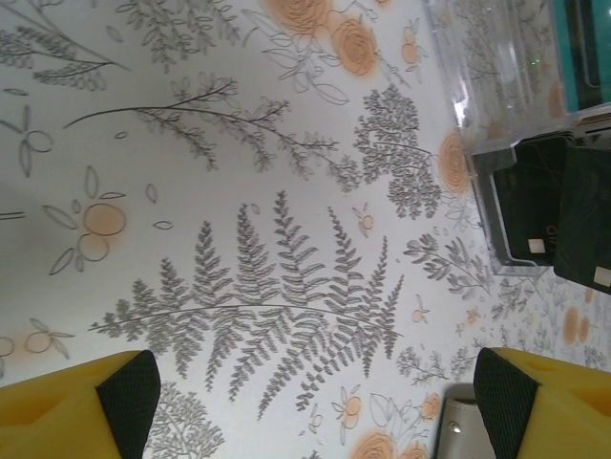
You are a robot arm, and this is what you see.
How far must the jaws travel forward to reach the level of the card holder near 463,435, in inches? That'd be 3.6in.
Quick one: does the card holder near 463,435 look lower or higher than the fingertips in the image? In the image, the card holder near 463,435 appears lower than the fingertips.
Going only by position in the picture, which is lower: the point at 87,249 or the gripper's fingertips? The gripper's fingertips are lower in the picture.
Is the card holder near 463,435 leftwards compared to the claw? no
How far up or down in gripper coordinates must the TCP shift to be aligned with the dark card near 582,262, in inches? Move the gripper 1.8in down.
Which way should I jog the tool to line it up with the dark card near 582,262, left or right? Hmm, right.
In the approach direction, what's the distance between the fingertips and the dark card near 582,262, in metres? It's 0.130m.
